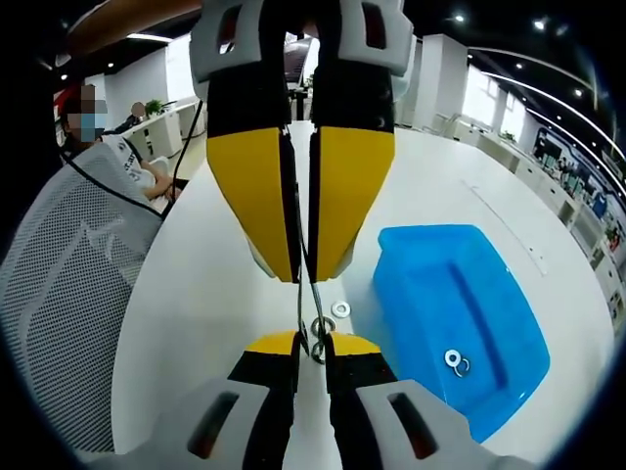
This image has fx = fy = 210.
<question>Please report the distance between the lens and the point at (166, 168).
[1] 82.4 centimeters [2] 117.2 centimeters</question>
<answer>1</answer>
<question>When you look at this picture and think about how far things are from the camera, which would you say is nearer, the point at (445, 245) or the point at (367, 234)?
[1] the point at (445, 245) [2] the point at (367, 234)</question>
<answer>1</answer>
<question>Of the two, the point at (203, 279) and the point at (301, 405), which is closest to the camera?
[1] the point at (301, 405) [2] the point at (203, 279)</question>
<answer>1</answer>
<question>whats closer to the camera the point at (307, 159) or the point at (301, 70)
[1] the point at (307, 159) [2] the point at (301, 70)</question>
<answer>1</answer>
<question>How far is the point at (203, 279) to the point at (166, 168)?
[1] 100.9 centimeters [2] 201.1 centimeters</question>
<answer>1</answer>
